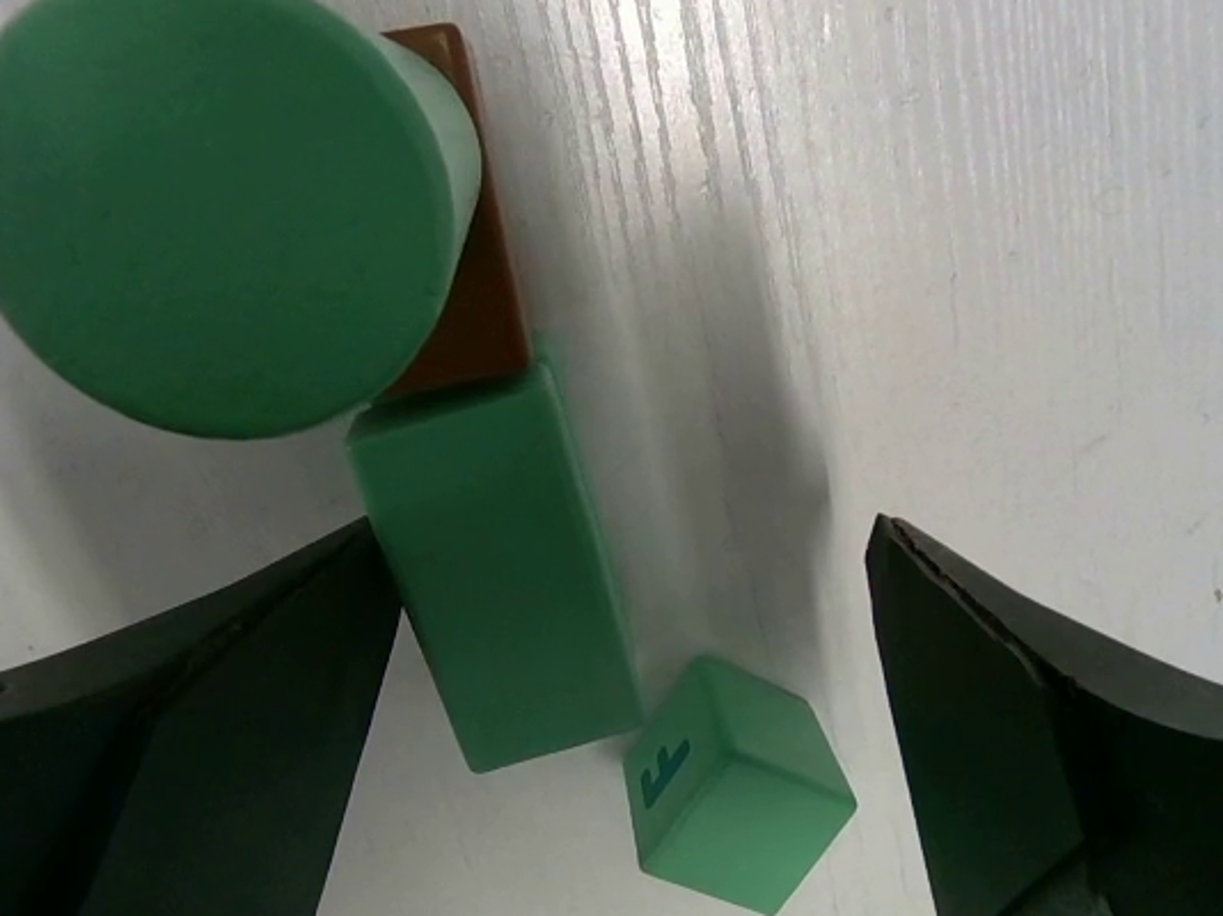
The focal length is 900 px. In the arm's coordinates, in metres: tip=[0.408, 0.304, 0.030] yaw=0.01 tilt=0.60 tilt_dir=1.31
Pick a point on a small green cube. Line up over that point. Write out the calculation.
Small green cube: at (743, 800)
Going straight down, the gripper lands at: (624, 504)
Gap right in the image: about 0.017 m
Gap up in the image: about -0.045 m
Image right, in the arm's axes = (cos(yaw), sin(yaw)) = (cos(0.01), sin(0.01)) = (1.000, 0.010)
Image up, in the arm's axes = (-sin(yaw), cos(yaw)) = (-0.010, 1.000)
Move = gap right * image right + gap up * image up = 0.017 * (1.000, 0.010) + (-0.045) * (-0.010, 1.000) = (0.017, -0.045) m
New position = tip + move = (0.408, 0.304) + (0.017, -0.045) = (0.425, 0.259) m
Distance to move = sqrt(0.017^2 + (-0.045)^2) = 0.048 m
Lined up before the move (within 0.02 m)? 0.048 >= 0.02, so no
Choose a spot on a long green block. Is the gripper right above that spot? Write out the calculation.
Long green block: at (477, 502)
Going straight down, the gripper lands at: (624, 504)
Gap right in the image: about -0.025 m
Gap up in the image: about 0.013 m
Image right, in the arm's axes = (cos(yaw), sin(yaw)) = (cos(0.01), sin(0.01)) = (1.000, 0.010)
Image up, in the arm's axes = (-sin(yaw), cos(yaw)) = (-0.010, 1.000)
Move = gap right * image right + gap up * image up = -0.025 * (1.000, 0.010) + 0.013 * (-0.010, 1.000) = (-0.025, 0.013) m
New position = tip + move = (0.408, 0.304) + (-0.025, 0.013) = (0.383, 0.317) m
Distance to move = sqrt((-0.025)^2 + 0.013^2) = 0.028 m
Lined up (within 0.02 m)? 0.028 >= 0.02, so no
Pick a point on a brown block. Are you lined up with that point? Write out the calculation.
Brown block: at (477, 342)
Going straight down, the gripper lands at: (624, 504)
Gap right in the image: about -0.023 m
Gap up in the image: about 0.036 m
Image right, in the arm's axes = (cos(yaw), sin(yaw)) = (cos(0.01), sin(0.01)) = (1.000, 0.010)
Image up, in the arm's axes = (-sin(yaw), cos(yaw)) = (-0.010, 1.000)
Move = gap right * image right + gap up * image up = -0.023 * (1.000, 0.010) + 0.036 * (-0.010, 1.000) = (-0.023, 0.036) m
New position = tip + move = (0.408, 0.304) + (-0.023, 0.036) = (0.385, 0.340) m
Distance to move = sqrt((-0.023)^2 + 0.036^2) = 0.043 m
Lined up (within 0.02 m)? 0.043 >= 0.02, so no
